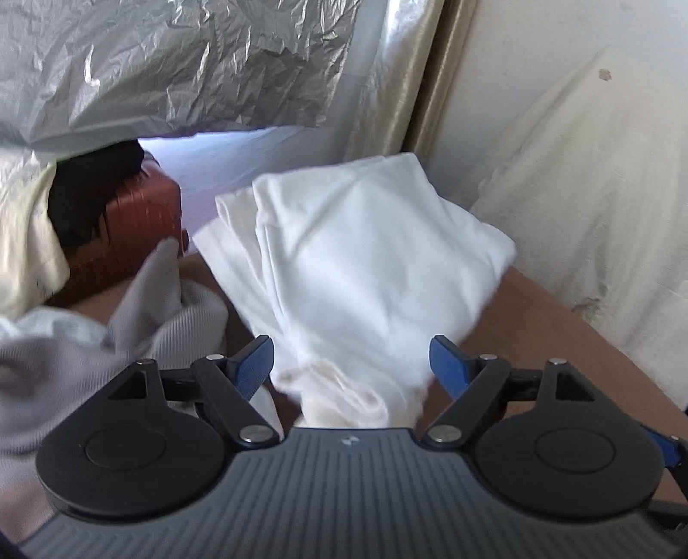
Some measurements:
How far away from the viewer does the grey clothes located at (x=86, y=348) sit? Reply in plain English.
About 0.186 m from the camera.
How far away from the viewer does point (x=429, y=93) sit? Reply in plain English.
About 0.872 m from the camera.
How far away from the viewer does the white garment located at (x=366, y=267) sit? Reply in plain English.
About 0.299 m from the camera.
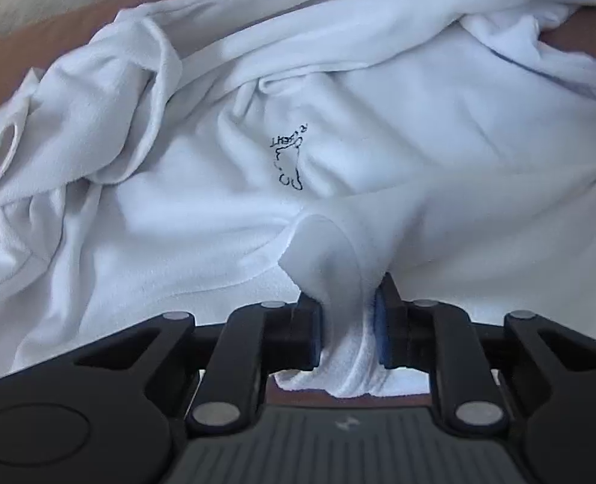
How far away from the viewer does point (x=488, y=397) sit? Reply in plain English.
About 0.065 m from the camera.
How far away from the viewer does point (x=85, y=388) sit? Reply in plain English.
About 0.069 m from the camera.
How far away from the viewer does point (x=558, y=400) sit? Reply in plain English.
About 0.061 m from the camera.
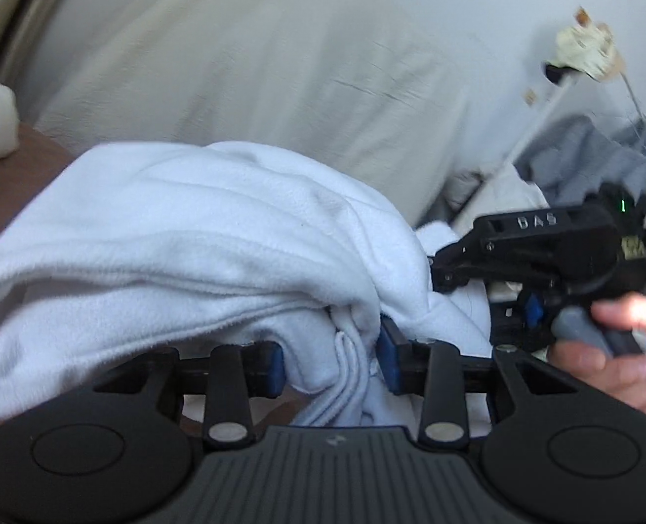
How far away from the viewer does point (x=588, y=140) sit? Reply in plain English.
About 1.125 m from the camera.
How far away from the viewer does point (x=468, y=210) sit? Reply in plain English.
About 0.955 m from the camera.
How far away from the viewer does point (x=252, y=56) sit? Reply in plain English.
About 0.611 m from the camera.
